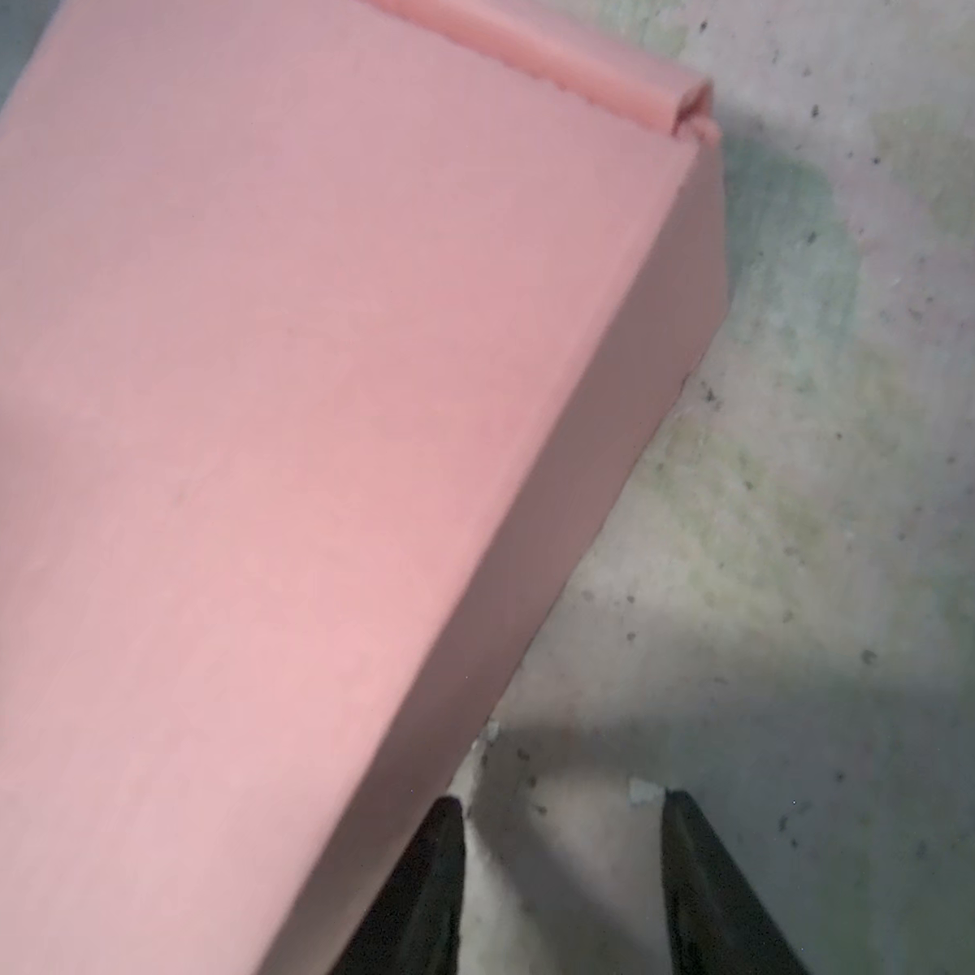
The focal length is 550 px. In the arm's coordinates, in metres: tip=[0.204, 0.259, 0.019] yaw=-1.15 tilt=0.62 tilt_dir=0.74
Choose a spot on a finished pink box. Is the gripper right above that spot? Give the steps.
Finished pink box: pixel (311, 306)
Going straight down, the gripper lands at: (558, 808)
Offset right in the picture: about -0.025 m
Offset up in the picture: about 0.074 m
Picture right, in the arm's axes = (cos(yaw), sin(yaw)) = (cos(-1.15), sin(-1.15)) = (0.408, -0.913)
Picture up, in the arm's axes = (-sin(yaw), cos(yaw)) = (0.913, 0.408)
Move = offset right * picture right + offset up * picture up = -0.025 * (0.408, -0.913) + 0.074 * (0.913, 0.408) = (0.057, 0.053) m
New position = tip + move = (0.204, 0.259) + (0.057, 0.053) = (0.261, 0.312) m
Length of the move = sqrt(0.057^2 + 0.053^2) = 0.078 m
Lined up (within 0.02 m)? 0.078 >= 0.02, so no
